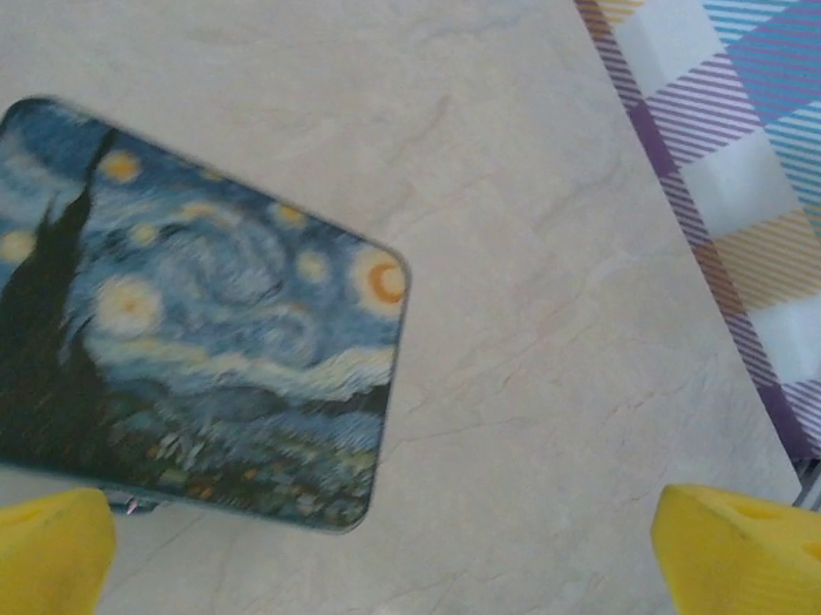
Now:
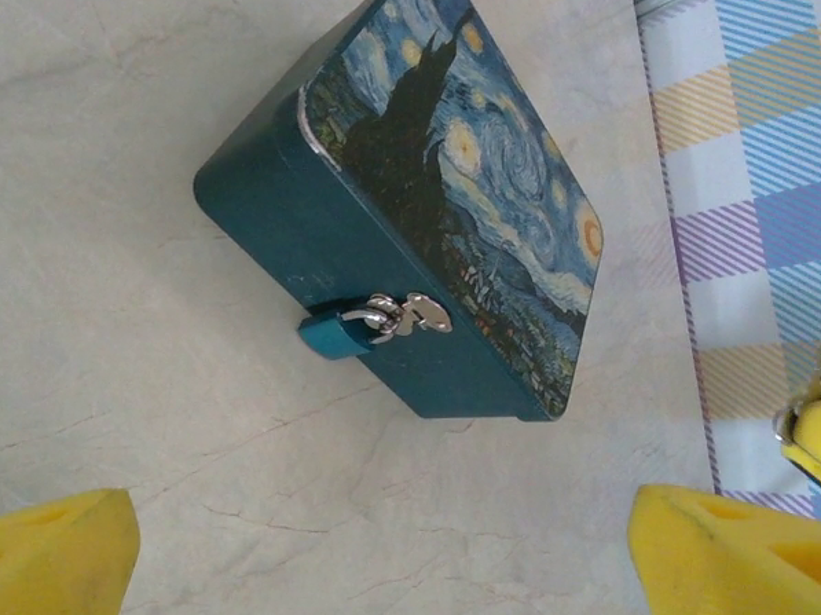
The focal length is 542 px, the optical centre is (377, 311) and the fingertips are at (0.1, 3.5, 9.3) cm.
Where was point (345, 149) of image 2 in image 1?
out of view
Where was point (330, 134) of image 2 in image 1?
out of view
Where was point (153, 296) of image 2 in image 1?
out of view
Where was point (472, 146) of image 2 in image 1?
[142, 297]
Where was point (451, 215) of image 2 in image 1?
[121, 397]
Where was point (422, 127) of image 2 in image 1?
[52, 324]
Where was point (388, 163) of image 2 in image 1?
[2, 396]
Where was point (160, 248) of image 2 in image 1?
out of view
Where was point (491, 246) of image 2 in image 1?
[197, 396]
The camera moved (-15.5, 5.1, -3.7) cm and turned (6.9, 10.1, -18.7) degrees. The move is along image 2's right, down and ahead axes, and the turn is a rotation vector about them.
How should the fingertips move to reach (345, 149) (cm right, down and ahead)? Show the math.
Match in image 1: out of view, so can't triangulate
Depth by eye ≈ 16.6 cm
Right of the camera = (x − centre x) × depth / focal length = (345 − 377) × 16.6 / 542 = -1.0 cm
Down from the camera = (y − centre y) × depth / focal length = (149 − 311) × 16.6 / 542 = -5.0 cm
From the fingertips = (right, down, depth) − fingertips = (-1.0, -5.0, 16.6) − (0.1, 3.5, 9.3) = (-1.1, -8.5, 7.3) cm
If I closed now, would that point be between the fingertips? no
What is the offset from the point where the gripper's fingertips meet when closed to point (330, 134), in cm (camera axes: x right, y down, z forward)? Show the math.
Match in image 1: out of view, so can't triangulate
Depth by eye ≈ 16.3 cm
Right of the camera = (x − centre x) × depth / focal length = (330 − 377) × 16.3 / 542 = -1.4 cm
Down from the camera = (y − centre y) × depth / focal length = (134 − 311) × 16.3 / 542 = -5.3 cm
From the fingertips = (right, down, depth) − fingertips = (-1.4, -5.3, 16.3) − (0.1, 3.5, 9.3) = (-1.5, -8.8, 7.0) cm
If I closed now, would that point be between the fingertips? no
